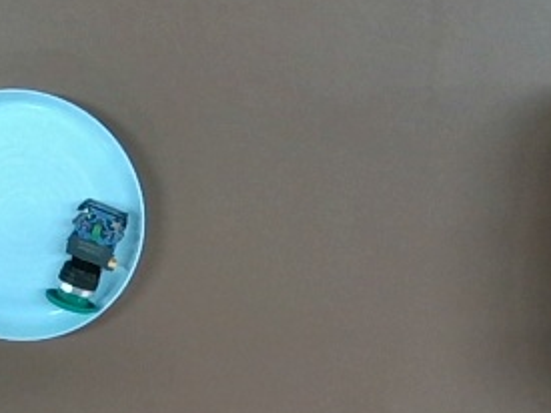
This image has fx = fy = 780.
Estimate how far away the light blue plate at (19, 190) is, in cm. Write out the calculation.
Real size ~ 18.2 cm
Edges: (19, 91), (19, 339)
Size in pixels = 339 - 91 = 248 px
Distance = focal length * real size / size in pixels = 780 * 18.2 / 248 = 57.2 cm
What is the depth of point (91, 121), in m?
0.55
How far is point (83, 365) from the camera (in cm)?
59.4
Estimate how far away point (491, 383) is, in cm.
59.3
